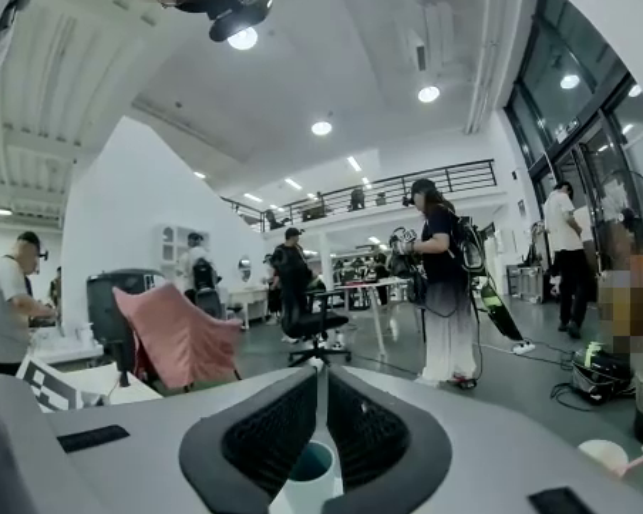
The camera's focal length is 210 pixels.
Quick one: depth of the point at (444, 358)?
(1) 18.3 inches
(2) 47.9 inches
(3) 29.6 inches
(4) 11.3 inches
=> 2
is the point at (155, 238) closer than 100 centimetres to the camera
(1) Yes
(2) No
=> 2
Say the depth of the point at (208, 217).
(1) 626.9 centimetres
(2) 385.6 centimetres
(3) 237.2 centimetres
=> 2
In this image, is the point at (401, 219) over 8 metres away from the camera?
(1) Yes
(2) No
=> 2
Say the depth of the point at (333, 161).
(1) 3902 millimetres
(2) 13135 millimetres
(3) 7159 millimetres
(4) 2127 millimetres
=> 3
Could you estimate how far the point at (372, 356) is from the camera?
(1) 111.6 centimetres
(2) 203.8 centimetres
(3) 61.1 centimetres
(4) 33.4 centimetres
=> 2
